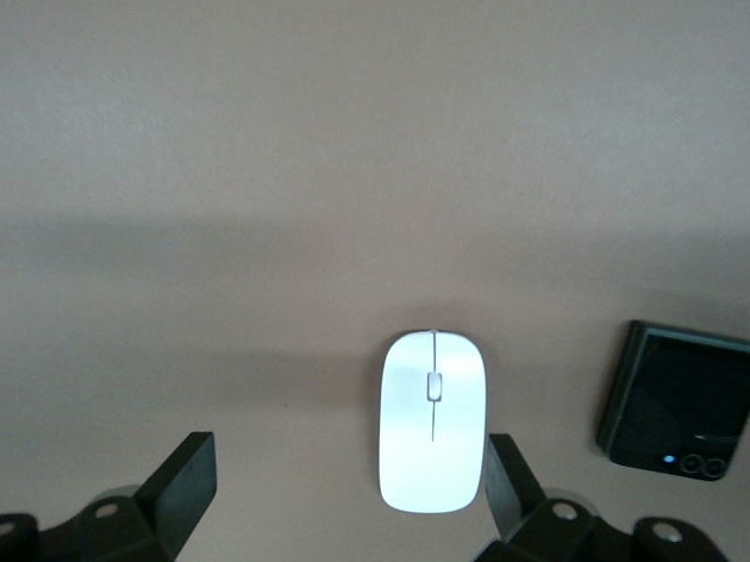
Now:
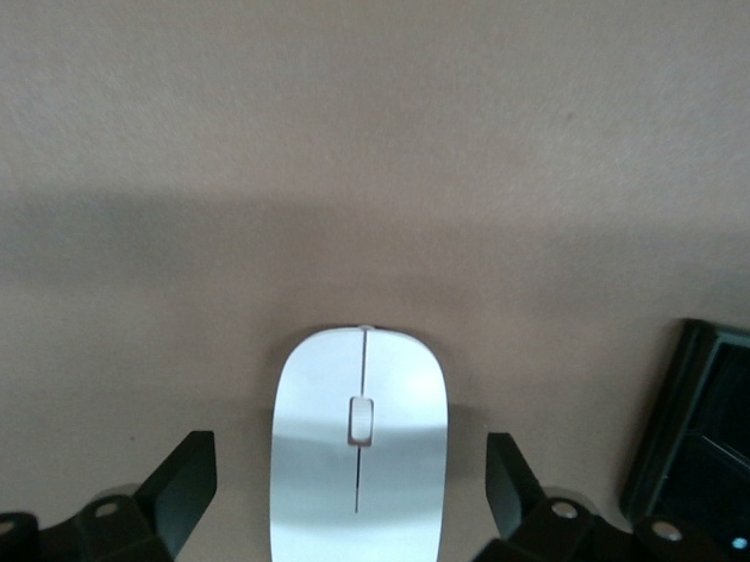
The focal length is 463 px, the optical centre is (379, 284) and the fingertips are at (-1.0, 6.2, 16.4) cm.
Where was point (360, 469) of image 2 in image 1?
[435, 414]
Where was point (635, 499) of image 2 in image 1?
[604, 433]
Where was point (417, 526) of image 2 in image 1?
[468, 450]
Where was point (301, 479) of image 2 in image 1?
[400, 419]
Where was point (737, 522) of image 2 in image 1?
[666, 445]
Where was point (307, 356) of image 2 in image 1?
[399, 350]
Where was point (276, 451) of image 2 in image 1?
[383, 404]
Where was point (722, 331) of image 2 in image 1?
[649, 327]
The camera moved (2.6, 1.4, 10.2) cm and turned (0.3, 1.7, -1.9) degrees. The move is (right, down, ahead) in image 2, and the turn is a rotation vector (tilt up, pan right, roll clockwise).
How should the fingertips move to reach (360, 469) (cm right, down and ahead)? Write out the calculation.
In image 1: (435, 414)
Lens distortion: small
With the camera's turn undone = (435, 414) rotated by (-0.3, -1.7, 1.9) degrees = (417, 418)
Parallax in x = 417 - 360 = 57 px
Pixels from centre = 417 - 379 = 38 px
Depth = (focal length * move right - pixels from centre * move ahead) / parallax = (463 * 2.6 - 38 * 10.2) / 57 = (1203.8 - 387.6) / 57 = 816.2 / 57 = 14.3 cm
Right of the camera = (x - centre x) * depth / focal length = (360 - 379) * 14.3 / 463 = -0.6 cm
Down from the camera = (y - centre y) * depth / focal length = (469 - 284) * 14.3 / 463 = 5.7 cm
Offset = (right, down, depth) - fingertips = (-0.6, 5.7, 14.3) - (-1.0, 6.2, 16.4) = (0.4, -0.5, -2.1) cm
Is that point where the fingertips would close? yes
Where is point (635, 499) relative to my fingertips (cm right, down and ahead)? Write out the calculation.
In image 1: (604, 433)
Lens distortion: small
With the camera's turn undone = (604, 433) rotated by (-0.3, -1.7, 1.9) degrees = (583, 441)
Parallax in y = 441 - 499 = -58 px
Pixels from centre = 441 - 284 = 157 px
Depth = (focal length * move down - pixels from centre * move ahead) / parallax = (463 * 1.4 - 157 * 10.2) / (-58) = (648.2 - 1601.4) / (-58) = -953.2 / (-58) = 16.4 cm
Right of the camera ~ 9.2 cm
Down from the camera ~ 7.7 cm
Offset = (right, down, depth) - fingertips = (9.2, 7.7, 16.4) - (-1.0, 6.2, 16.4) = (10.2, 1.5, 0.0) cm
Is that point where the fingertips would close? no
